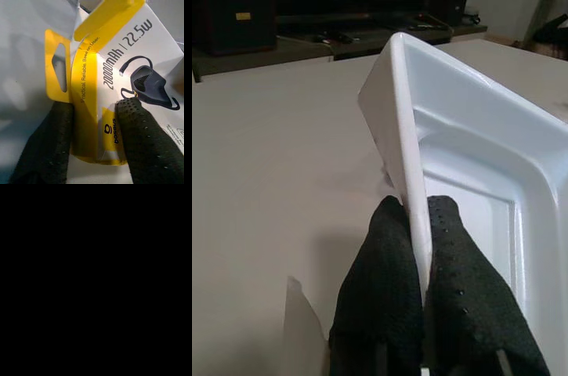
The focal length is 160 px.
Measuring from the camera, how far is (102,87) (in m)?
0.100

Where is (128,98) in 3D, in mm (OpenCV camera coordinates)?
(23, 4, 98)

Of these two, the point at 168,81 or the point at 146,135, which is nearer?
the point at 146,135

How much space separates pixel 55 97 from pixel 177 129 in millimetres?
106

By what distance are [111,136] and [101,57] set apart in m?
0.055

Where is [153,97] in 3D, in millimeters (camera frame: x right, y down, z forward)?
(55, 5, 142)

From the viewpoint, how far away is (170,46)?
137mm

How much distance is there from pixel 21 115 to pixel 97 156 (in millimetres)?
53

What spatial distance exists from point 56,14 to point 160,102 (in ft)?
0.437

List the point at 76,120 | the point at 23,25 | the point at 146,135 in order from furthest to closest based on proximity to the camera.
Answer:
the point at 23,25
the point at 76,120
the point at 146,135

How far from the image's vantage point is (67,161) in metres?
0.064

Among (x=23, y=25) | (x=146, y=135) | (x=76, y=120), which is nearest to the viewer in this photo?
(x=146, y=135)

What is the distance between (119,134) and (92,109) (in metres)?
0.021

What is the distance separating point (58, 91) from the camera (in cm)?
9.4

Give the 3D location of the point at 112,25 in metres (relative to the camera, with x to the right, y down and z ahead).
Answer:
(0.012, -0.041, 0.094)

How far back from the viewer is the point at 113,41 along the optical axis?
0.348 ft

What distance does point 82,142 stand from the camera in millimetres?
87

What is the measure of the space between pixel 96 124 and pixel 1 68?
7.3cm

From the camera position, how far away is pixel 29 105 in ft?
0.326

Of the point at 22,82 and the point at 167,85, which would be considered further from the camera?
the point at 167,85

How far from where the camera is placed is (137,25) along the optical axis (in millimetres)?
100

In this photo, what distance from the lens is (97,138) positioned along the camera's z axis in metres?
0.086

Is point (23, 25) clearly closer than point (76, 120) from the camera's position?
No
